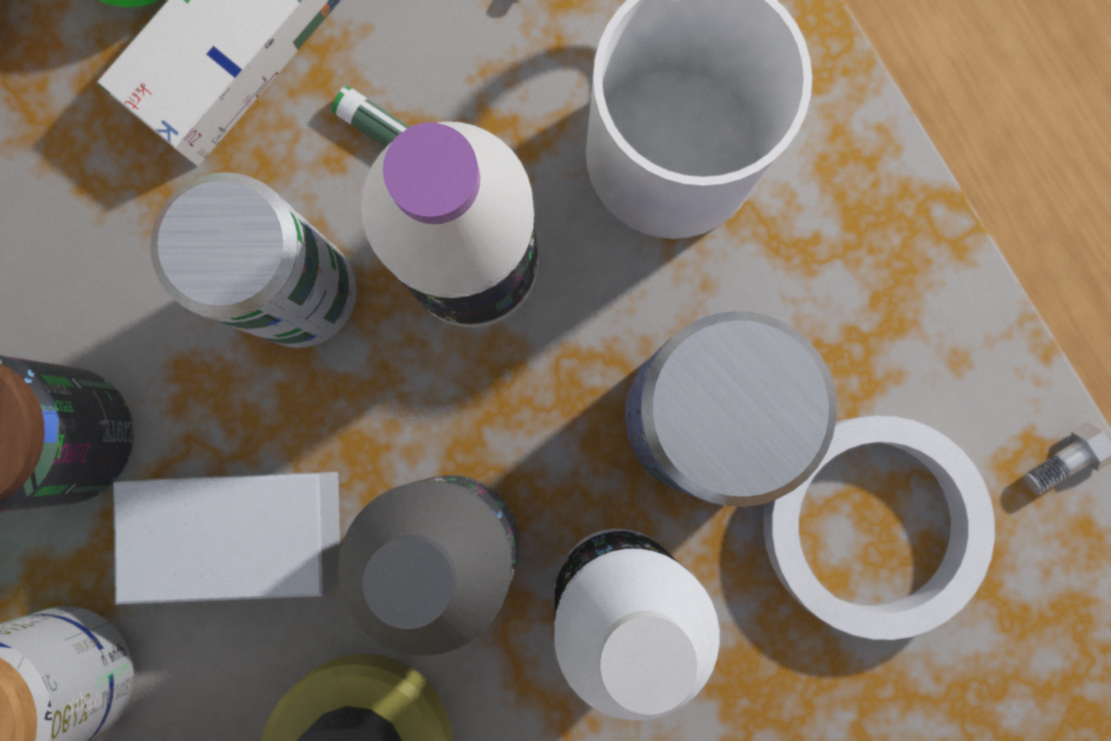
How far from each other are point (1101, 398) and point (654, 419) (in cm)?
101.1

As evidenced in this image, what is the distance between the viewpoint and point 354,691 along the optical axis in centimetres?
50.6

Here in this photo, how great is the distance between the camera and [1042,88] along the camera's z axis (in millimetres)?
1303

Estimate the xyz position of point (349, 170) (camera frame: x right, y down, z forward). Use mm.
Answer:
(-98, -95, 557)

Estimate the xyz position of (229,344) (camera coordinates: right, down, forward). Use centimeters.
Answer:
(-15.3, -1.2, 55.1)

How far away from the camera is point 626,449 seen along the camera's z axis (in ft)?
1.80

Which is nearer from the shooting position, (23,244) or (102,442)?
(102,442)

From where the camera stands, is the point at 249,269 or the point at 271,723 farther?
the point at 271,723

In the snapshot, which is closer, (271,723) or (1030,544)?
(271,723)

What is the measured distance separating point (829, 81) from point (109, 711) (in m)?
0.44

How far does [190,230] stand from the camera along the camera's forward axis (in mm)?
419

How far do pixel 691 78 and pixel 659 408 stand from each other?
19.3 cm

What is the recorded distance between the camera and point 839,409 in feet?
1.80

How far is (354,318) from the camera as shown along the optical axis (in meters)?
0.55

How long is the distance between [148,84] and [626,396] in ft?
0.84

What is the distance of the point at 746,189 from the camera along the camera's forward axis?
0.48 meters

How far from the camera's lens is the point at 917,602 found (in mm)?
526

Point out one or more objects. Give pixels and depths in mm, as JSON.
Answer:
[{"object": "bottle", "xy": [454, 221], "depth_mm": 389}, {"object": "block", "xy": [226, 537], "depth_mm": 500}]
